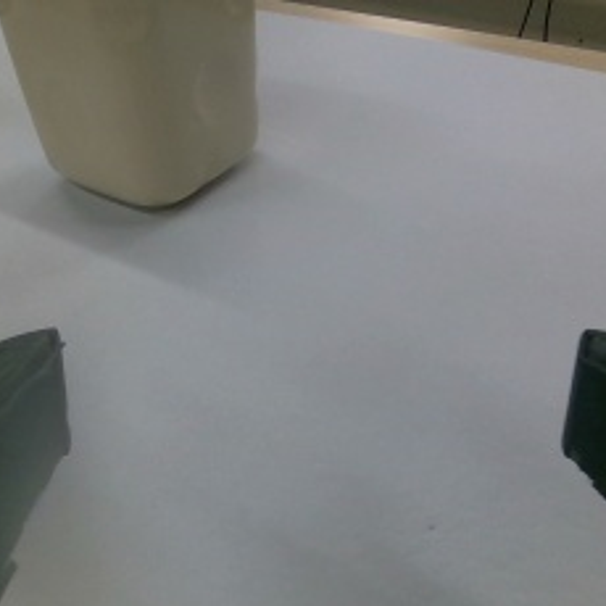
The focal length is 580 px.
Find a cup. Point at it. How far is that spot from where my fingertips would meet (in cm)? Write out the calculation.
Where the fingertips would meet: at (307, 348), depth: about 11.2 cm
Cup: at (135, 90), depth: about 20.4 cm
Forward = object depth - fingertip depth = 20.4 - 11.2 = 9.2 cm
Right of the fingertips: about -5.4 cm
Down from the fingertips: about -8.7 cm
Total distance = sqrt(forward^2 + right^2 + down^2) = sqrt(9.2^2 + (-5.4)^2 + (-8.7)^2) = 13.8 cm
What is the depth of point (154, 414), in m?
0.166
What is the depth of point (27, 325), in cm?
19.7
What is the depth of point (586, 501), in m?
0.140
